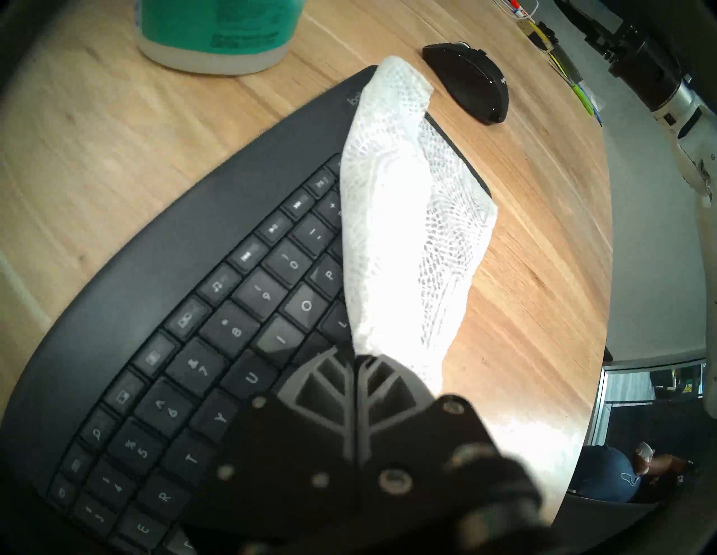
how far away is the spot at (510, 275) from the camera in this shot
Measure in m.

From the viewpoint of this photo, the spot at (510, 275) is 0.215 m away.

What's the depth to the spot at (523, 307), in m?

The spot at (523, 307) lies at roughly 0.214 m from the camera.

I'm trying to figure out if the spot at (544, 35) or the spot at (496, 119) is closer to the camera. Which?

For the spot at (544, 35) versus the spot at (496, 119), closer to the camera is the spot at (496, 119).

What is the distance between the spot at (496, 119) and the spot at (307, 350), measured point to point, in m?

distance from the spot at (496, 119) to the spot at (307, 350) is roughly 0.284 m

how far away is the spot at (544, 35) from the spot at (546, 220)
Measure in m.

A straight line from the spot at (546, 220) to the spot at (544, 35) would be 0.676 m long.

Determine the distance from the spot at (523, 307) to the spot at (510, 275). Measure in m.

As the crow flies, the spot at (523, 307) to the spot at (510, 275) is 0.028 m.

If I'm looking through this camera, how far away is the spot at (557, 398), in m?

Measured from the camera, the spot at (557, 398) is 0.211 m away.

